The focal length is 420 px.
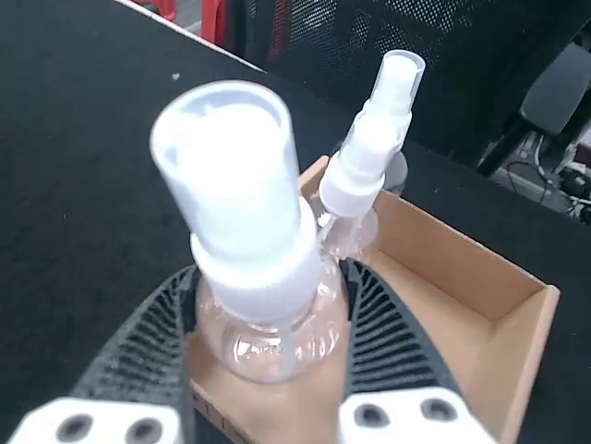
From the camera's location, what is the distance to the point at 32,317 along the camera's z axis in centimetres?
23.8

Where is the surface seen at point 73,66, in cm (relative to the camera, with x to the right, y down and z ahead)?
(-19.9, -13.9, 38.6)

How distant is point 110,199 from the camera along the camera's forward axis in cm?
29.3

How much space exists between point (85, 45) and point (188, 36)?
3.88 inches

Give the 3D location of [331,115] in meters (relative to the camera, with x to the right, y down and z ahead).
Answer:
(0.036, -0.089, 0.363)

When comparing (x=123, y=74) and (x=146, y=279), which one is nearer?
(x=146, y=279)

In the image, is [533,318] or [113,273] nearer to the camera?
[533,318]

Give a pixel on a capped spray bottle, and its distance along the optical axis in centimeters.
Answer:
(263,324), 10.4 centimeters

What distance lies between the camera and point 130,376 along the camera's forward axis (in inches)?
3.26

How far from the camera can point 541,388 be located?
0.770 feet

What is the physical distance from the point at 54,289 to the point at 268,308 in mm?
203

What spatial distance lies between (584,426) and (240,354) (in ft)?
0.72

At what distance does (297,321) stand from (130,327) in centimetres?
4.0

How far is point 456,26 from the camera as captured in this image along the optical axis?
45.7cm

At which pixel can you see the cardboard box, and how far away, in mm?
[480,278], 243 mm

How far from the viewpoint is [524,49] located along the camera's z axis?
0.45 m

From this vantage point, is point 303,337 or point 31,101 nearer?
point 303,337

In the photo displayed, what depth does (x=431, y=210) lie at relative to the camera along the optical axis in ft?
1.02

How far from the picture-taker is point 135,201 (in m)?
0.29
